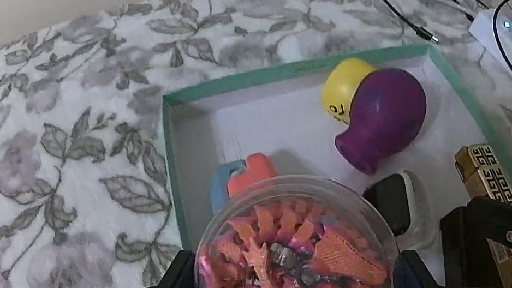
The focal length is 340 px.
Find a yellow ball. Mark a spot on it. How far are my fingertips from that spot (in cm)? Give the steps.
Where the fingertips would meet: pixel (293, 256), depth ~ 13.1 cm
Yellow ball: pixel (343, 89), depth ~ 21.5 cm
Forward = object depth - fingertip depth = 21.5 - 13.1 = 8.4 cm
Right of the fingertips ~ 3.2 cm
Down from the fingertips ~ -8.7 cm
Distance = sqrt(forward**2 + right**2 + down**2) = sqrt(8.4**2 + 3.2**2 + (-8.7)**2) = 12.5 cm
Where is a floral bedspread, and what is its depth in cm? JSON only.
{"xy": [23, 149], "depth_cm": 22.4}
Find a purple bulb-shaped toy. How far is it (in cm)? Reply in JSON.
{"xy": [384, 121], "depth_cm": 19.7}
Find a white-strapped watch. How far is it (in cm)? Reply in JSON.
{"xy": [397, 209], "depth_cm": 17.2}
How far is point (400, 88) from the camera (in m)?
0.20
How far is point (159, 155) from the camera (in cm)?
22.8
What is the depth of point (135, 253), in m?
0.19
